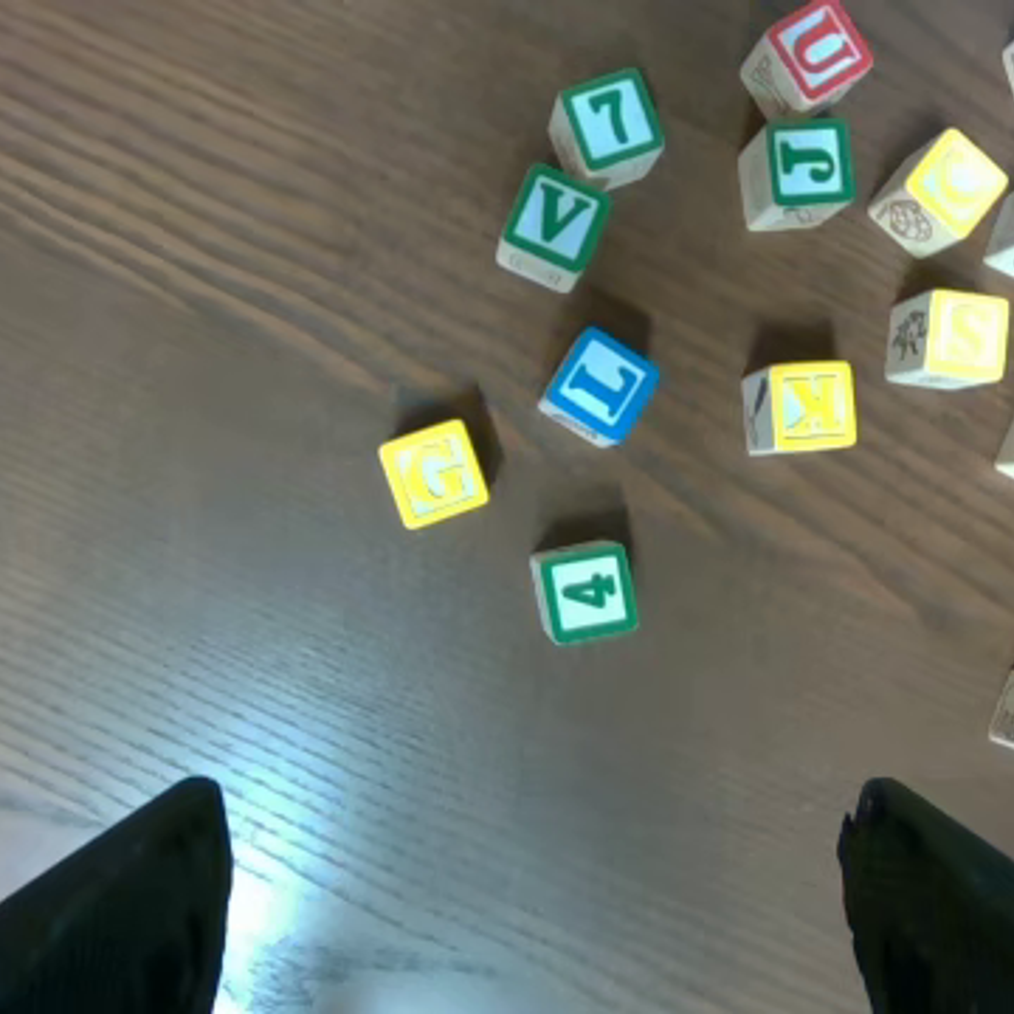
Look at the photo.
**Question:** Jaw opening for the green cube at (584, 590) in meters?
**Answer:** 0.032

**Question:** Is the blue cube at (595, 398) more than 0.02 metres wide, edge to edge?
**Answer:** Yes.

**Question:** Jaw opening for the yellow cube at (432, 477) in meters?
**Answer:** 0.030

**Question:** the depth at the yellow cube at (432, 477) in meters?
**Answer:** 0.309

